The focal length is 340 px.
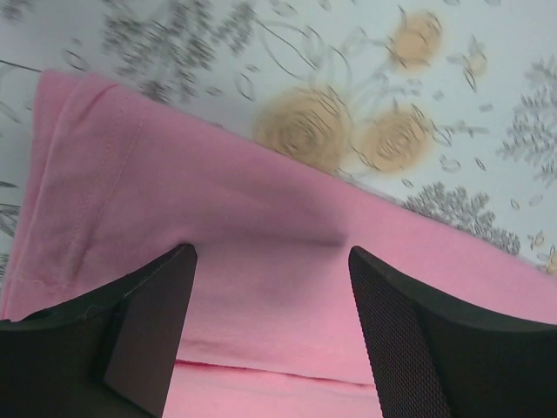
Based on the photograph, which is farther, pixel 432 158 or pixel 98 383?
pixel 432 158

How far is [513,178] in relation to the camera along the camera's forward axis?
0.166 meters

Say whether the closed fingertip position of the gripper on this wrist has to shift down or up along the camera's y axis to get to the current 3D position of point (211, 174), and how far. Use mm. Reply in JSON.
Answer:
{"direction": "up", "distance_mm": 33}

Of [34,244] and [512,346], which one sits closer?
[512,346]

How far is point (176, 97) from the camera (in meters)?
0.122

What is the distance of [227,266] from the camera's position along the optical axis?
0.152m

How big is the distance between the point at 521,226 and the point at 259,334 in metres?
0.151

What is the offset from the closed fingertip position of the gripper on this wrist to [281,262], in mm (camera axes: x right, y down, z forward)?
(6, 5, 7)

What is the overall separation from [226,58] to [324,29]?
3.6 cm

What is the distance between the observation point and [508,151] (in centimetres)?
15.8

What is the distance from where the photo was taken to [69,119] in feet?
0.378

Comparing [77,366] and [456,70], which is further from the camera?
[456,70]

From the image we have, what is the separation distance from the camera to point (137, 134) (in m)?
0.122

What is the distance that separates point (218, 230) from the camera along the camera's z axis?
0.475 ft

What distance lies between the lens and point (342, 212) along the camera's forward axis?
5.98 inches

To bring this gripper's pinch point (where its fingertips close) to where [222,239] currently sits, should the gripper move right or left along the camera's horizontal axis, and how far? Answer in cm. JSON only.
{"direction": "left", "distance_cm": 2.0}

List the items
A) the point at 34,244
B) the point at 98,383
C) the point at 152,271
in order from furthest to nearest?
the point at 34,244, the point at 152,271, the point at 98,383

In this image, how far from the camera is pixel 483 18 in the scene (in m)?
0.128

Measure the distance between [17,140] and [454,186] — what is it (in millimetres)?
183

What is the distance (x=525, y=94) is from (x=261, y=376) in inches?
7.25

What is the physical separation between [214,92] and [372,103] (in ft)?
0.204

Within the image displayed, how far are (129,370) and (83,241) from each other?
0.068 meters

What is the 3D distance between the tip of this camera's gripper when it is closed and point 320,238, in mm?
25

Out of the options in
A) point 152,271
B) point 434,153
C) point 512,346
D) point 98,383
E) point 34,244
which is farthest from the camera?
point 434,153

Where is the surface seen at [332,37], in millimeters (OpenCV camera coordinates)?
(22, -63, 122)

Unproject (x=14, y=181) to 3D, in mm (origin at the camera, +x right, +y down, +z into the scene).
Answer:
(-95, -11, 125)

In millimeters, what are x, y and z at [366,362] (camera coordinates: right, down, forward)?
(53, 84, 190)
